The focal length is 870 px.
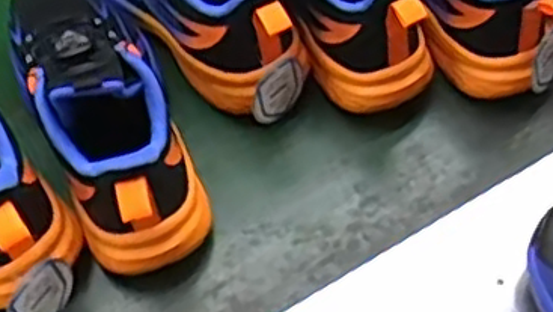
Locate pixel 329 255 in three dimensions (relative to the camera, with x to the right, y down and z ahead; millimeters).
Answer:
(34, 64, 561)

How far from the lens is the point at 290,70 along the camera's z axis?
1.965 feet

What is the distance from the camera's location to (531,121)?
2.028ft

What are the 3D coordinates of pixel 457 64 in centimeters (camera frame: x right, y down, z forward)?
(12.9, -6.5, 61.1)

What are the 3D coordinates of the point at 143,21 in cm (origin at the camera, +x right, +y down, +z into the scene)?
(-9.6, -9.8, 64.1)

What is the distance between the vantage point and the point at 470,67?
601 millimetres

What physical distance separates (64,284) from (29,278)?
2.9 centimetres

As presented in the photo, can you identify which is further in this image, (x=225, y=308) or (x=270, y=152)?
(x=270, y=152)

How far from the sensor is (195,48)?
59.7cm

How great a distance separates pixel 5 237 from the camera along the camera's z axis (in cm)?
47.4

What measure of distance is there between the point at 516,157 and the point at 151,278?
25.8cm

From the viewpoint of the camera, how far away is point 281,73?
58.7 cm

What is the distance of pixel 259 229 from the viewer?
0.58 m

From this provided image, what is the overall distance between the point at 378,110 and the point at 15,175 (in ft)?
0.81

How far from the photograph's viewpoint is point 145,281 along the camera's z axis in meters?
0.56

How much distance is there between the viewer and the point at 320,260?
0.56 m

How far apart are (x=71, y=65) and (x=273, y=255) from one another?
0.17 metres

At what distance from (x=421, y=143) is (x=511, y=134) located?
65mm

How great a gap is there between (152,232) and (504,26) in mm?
263
